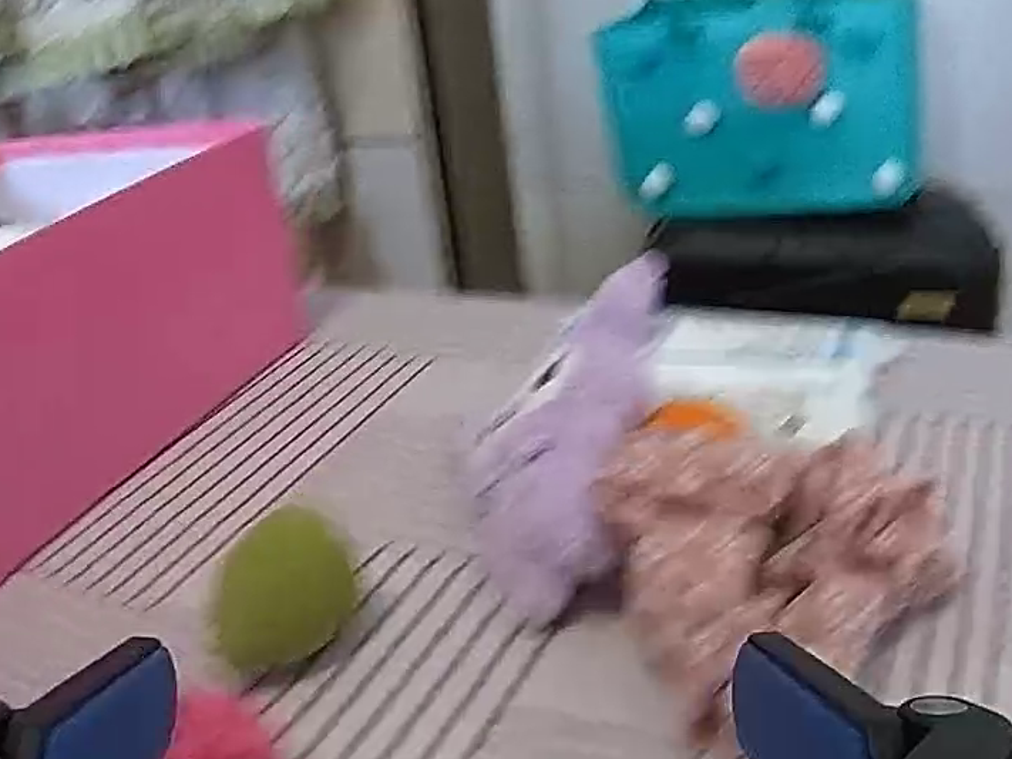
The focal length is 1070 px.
(1) To push the green fruit at (x=285, y=600) off the farther of the photo's left and right edges, which side of it do I poke, left or right?
Solution: Left.
(2) To keep a napkin apart from the green fruit at (x=285, y=600), which side of the photo, right or left, should it be placed on?
Solution: Right.
(3) If the robot collected items in top-down order as shown in the photo, which of the green fruit at (x=285, y=600) or the purple plush toy would be collected earlier?
Solution: The purple plush toy.
